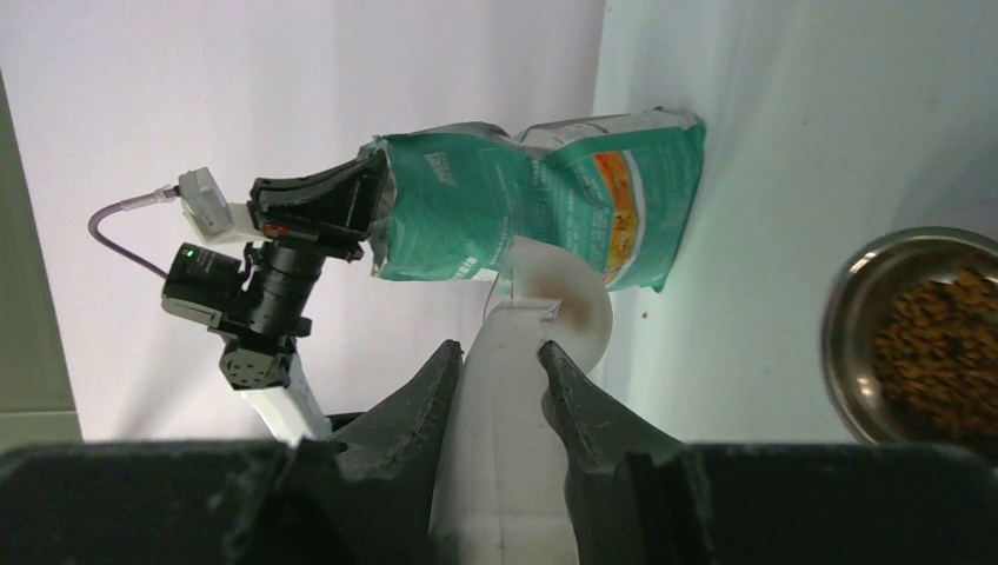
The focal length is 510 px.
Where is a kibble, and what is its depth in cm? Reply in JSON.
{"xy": [937, 340], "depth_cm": 28.3}
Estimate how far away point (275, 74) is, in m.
0.825
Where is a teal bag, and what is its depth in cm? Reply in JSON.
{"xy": [580, 185], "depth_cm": 47.5}
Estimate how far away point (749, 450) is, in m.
0.034
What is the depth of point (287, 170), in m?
0.874
